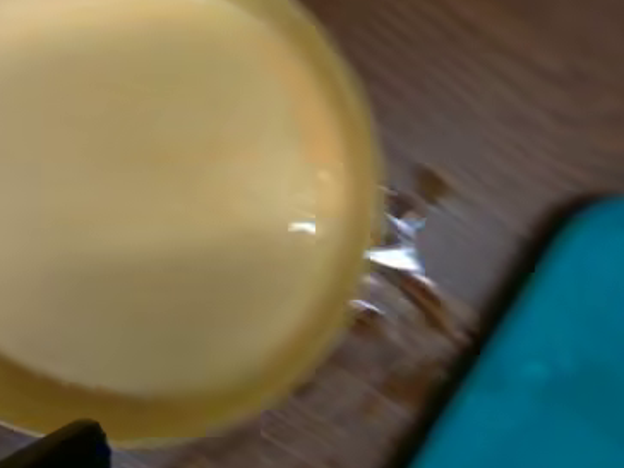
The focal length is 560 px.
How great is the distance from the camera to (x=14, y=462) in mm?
79

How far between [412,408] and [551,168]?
0.423 ft

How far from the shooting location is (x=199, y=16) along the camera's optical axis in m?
0.222

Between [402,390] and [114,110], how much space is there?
16.7 centimetres

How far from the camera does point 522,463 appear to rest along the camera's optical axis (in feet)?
0.835

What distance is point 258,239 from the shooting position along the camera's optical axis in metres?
0.232

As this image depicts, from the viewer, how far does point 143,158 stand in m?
0.227

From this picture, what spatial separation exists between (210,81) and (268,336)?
0.343ft

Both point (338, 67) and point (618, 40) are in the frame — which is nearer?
point (338, 67)

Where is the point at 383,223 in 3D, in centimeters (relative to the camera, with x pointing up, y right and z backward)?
(0.4, 3.2, -24.4)

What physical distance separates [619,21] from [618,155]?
0.063 metres

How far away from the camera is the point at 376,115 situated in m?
0.241

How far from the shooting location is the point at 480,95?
245 mm

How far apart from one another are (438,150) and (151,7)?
0.128m

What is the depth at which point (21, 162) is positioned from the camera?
221 mm

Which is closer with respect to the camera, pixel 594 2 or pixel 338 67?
pixel 338 67

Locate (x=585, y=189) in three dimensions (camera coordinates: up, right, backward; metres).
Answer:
(0.021, 0.130, -0.253)

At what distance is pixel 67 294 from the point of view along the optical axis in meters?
0.226

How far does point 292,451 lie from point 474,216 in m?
0.133

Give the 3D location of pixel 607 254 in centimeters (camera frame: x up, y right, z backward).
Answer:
(-1.0, 14.2, -25.3)
